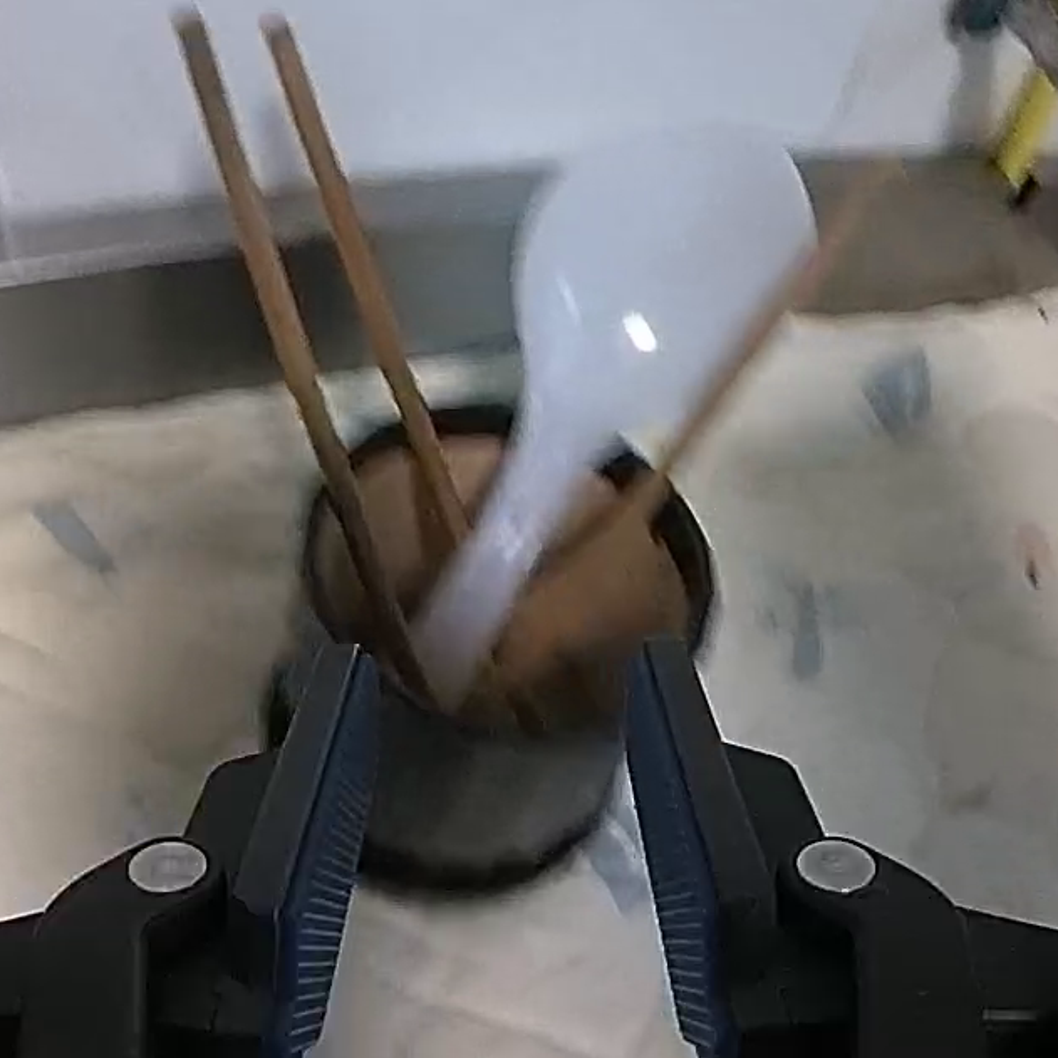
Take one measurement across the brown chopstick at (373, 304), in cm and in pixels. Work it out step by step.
Physical size ≈ 14.4 cm
Edge pixels: (287, 23), (450, 552)
Size in pixels = √((450 − 287)² + (552 − 23)²) = 554 px
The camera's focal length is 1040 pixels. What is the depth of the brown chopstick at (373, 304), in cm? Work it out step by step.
Depth = focal length × physical size / size in pixels = 1040 × 14.4 / 554 = 27.0 cm
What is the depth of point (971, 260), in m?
0.495
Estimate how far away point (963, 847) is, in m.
0.325
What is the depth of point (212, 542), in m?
0.353
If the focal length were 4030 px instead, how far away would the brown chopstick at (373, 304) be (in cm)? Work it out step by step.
Depth = focal length × physical size / size in pixels = 4030 × 14.4 / 554 = 104.8 cm
